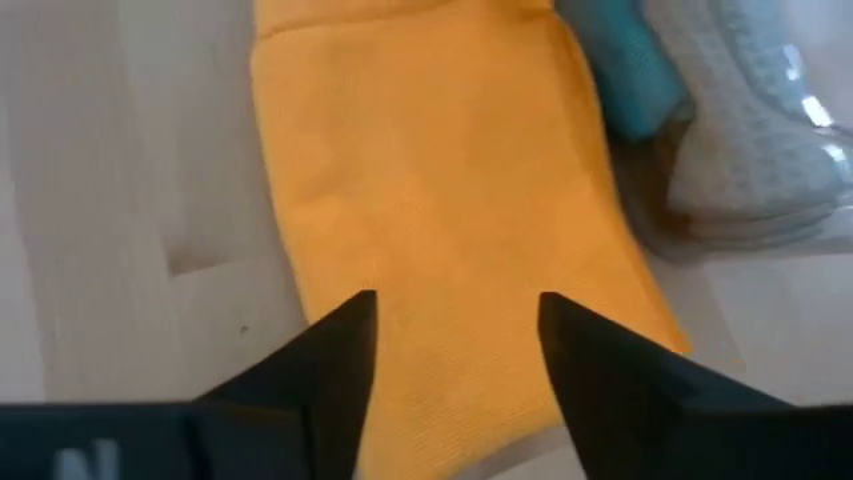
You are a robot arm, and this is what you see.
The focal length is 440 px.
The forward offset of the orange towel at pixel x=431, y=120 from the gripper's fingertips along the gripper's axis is 10.1 cm.
